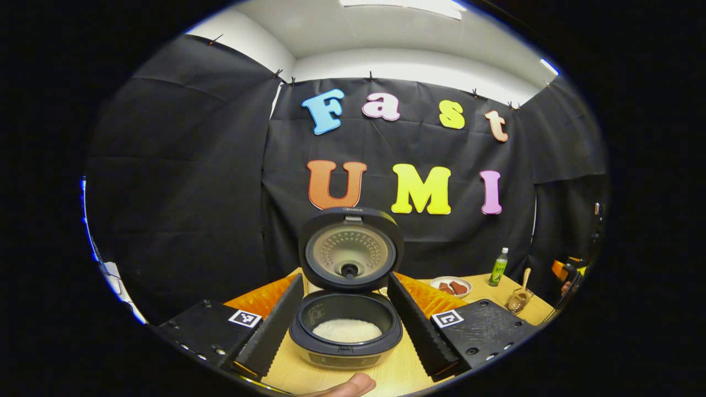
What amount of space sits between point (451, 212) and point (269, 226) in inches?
40.04

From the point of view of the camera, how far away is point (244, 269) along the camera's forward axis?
2.538 feet

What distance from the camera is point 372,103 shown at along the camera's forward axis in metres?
0.897

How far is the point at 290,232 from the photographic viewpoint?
0.912 metres

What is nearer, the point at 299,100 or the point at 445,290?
the point at 445,290

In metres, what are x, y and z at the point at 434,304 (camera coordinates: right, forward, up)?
(0.052, 0.085, -0.075)

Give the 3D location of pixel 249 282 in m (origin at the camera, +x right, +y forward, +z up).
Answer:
(-0.599, 0.788, -0.536)

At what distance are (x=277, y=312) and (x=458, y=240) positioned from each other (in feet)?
3.258

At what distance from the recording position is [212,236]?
626 millimetres

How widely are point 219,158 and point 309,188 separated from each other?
20.14 inches

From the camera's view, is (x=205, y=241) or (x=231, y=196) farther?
(x=231, y=196)

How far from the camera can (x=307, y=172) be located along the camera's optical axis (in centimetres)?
92.3

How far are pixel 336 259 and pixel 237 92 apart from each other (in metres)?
1.025

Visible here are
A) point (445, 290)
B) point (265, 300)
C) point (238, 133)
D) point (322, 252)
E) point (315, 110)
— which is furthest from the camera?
point (315, 110)

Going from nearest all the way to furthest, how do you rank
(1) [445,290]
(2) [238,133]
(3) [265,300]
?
(3) [265,300]
(1) [445,290]
(2) [238,133]

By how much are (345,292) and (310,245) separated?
16.4 cm

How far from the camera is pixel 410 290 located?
0.112 m

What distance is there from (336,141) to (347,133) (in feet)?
0.262

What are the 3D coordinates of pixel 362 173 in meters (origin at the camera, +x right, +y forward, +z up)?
(0.053, 0.911, 0.165)

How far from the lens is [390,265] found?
367 mm

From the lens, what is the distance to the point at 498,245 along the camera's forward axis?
77.8 cm

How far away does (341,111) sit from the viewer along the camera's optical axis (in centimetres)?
90.9
